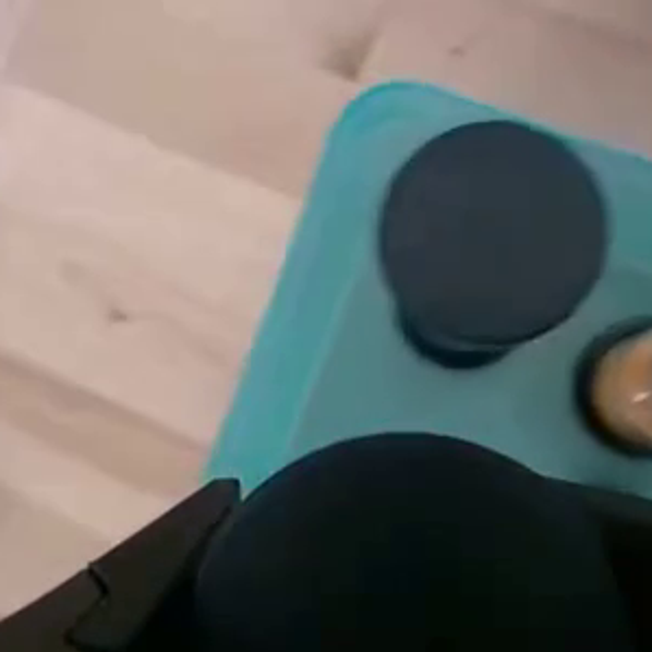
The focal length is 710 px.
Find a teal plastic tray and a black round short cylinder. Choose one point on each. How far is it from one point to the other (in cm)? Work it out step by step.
Teal plastic tray: at (336, 382), depth ~ 25.0 cm
Black round short cylinder: at (491, 225), depth ~ 14.3 cm
Gap across the image ~ 4.2 cm
Depth gap = 25.0 - 14.3 = 10.7 cm
Total distance = sqrt(gap across the image**2 + depth gap**2) = sqrt(4.2**2 + 10.7**2) = 11.5 cm
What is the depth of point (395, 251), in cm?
14.6
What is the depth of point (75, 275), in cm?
26.5
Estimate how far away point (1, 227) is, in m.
0.270
